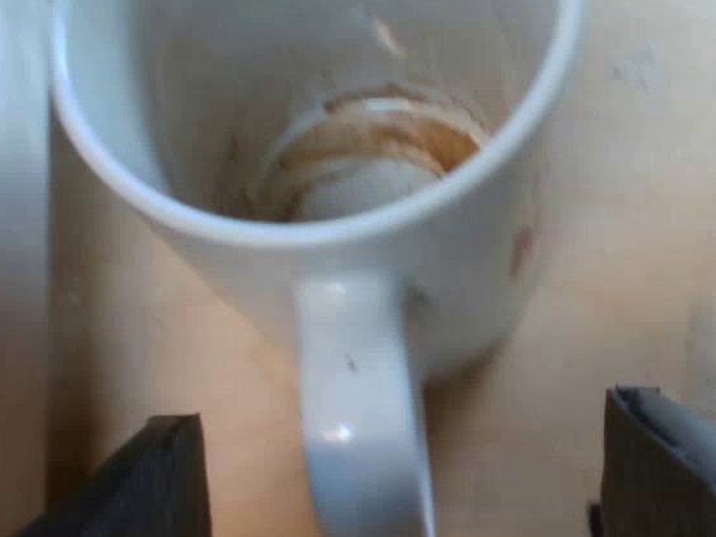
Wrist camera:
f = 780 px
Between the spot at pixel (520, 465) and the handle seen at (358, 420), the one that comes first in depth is the handle seen at (358, 420).
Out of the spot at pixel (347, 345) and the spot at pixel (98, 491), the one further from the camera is the spot at pixel (347, 345).
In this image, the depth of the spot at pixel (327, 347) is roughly 4.4 in.
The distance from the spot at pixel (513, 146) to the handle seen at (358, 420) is 1.7 in.
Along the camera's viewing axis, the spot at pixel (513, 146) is 4.3 in out.
